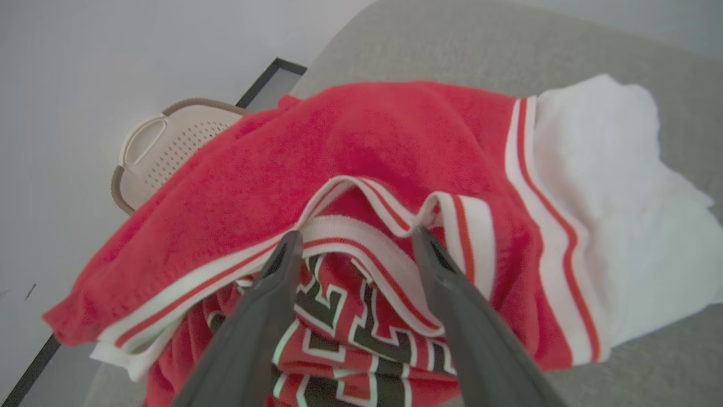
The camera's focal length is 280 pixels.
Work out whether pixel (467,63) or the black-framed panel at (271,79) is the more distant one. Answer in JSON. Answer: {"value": "black-framed panel at (271,79)"}
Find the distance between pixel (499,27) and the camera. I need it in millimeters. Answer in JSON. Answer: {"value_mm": 244}
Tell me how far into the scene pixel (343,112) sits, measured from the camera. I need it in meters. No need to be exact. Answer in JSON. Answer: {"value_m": 0.14}
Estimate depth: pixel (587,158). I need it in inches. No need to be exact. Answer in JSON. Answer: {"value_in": 5}
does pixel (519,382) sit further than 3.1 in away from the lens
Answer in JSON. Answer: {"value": false}
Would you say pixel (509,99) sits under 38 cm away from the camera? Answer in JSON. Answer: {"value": true}
